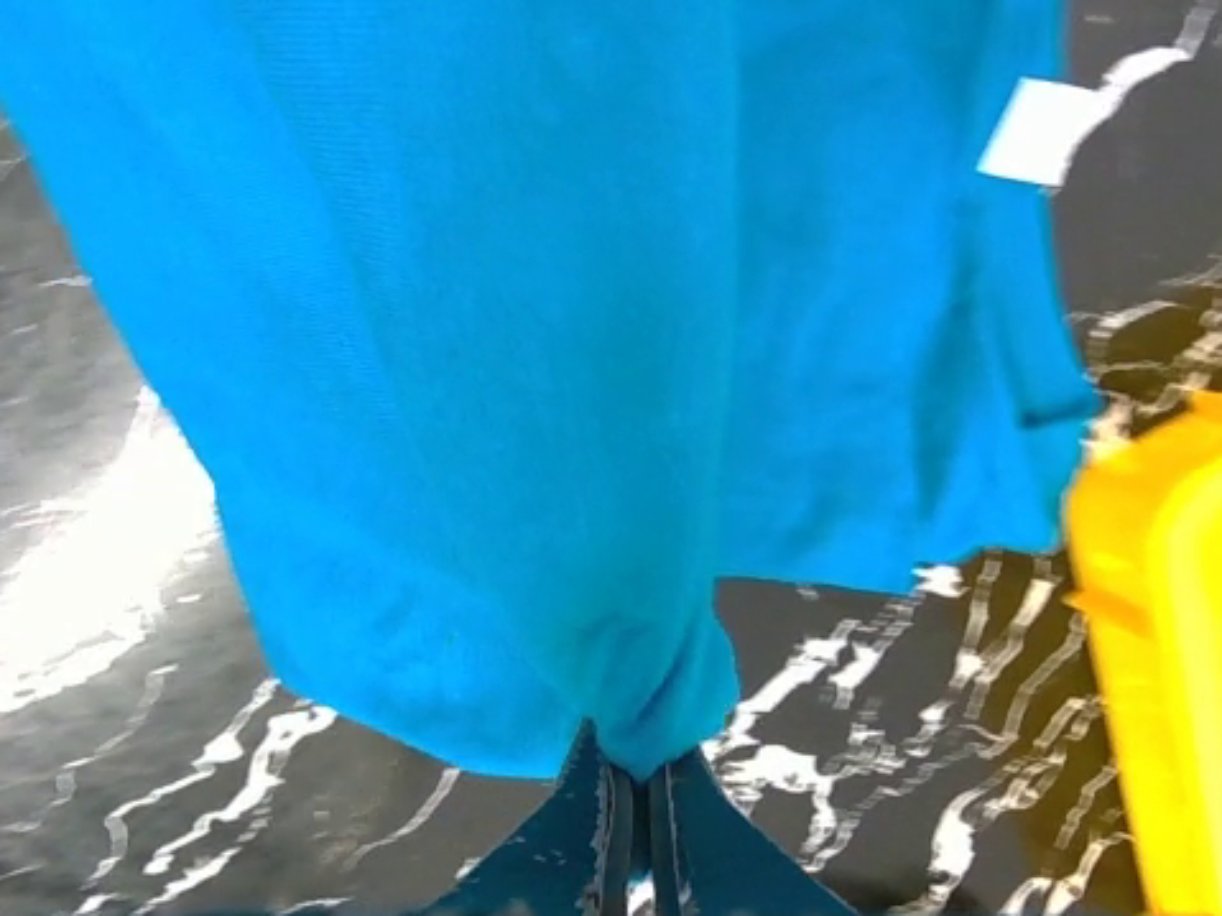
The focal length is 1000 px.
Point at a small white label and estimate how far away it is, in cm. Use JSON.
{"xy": [1047, 118], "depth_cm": 28.3}
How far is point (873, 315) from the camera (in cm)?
28.5
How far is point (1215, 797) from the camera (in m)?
0.30
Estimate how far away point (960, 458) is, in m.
0.30
